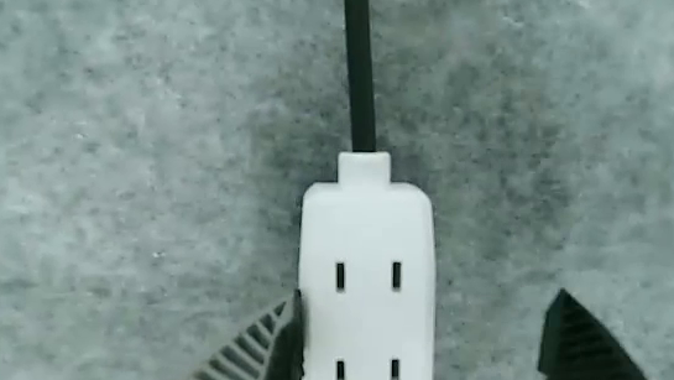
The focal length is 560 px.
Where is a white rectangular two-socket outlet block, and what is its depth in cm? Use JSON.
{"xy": [367, 282], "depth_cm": 12.0}
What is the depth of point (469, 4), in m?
0.13
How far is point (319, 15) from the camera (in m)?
0.13
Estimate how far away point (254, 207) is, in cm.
13.4
